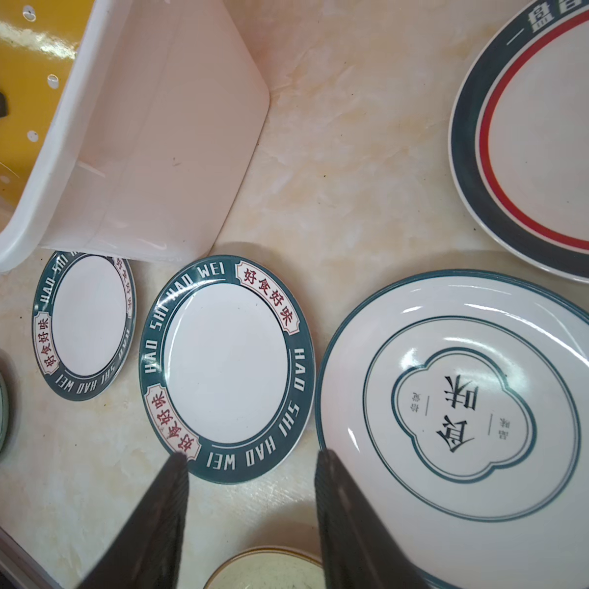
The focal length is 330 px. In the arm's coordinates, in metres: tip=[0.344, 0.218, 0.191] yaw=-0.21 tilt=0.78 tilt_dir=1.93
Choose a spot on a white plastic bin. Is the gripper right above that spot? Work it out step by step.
White plastic bin: pixel (148, 146)
Going straight down, the gripper lands at: (357, 390)
Offset right in the image ≈ -0.091 m
Offset up in the image ≈ 0.143 m
Image right, in the arm's axes = (cos(yaw), sin(yaw)) = (cos(-0.21), sin(-0.21)) = (0.978, -0.208)
Image up, in the arm's axes = (-sin(yaw), cos(yaw)) = (0.208, 0.978)
Move = offset right × image right + offset up × image up = -0.091 × (0.978, -0.208) + 0.143 × (0.208, 0.978) = (-0.059, 0.159) m
New position = tip + move = (0.344, 0.218) + (-0.059, 0.159) = (0.285, 0.377) m
Length of the move = √((-0.059)² + 0.159²) = 0.170 m
Lined up (within 0.02 m)? 0.170 ≥ 0.02, so no
